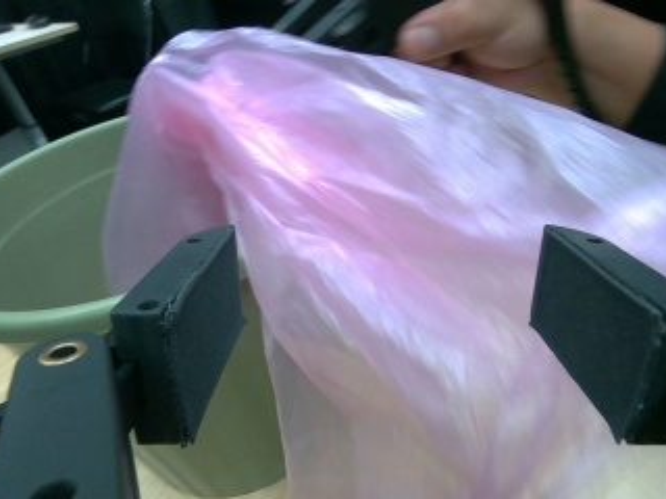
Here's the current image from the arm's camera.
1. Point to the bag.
<400, 208>
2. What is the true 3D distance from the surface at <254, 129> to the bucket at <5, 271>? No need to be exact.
~0.21m
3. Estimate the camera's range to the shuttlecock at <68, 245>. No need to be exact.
not visible
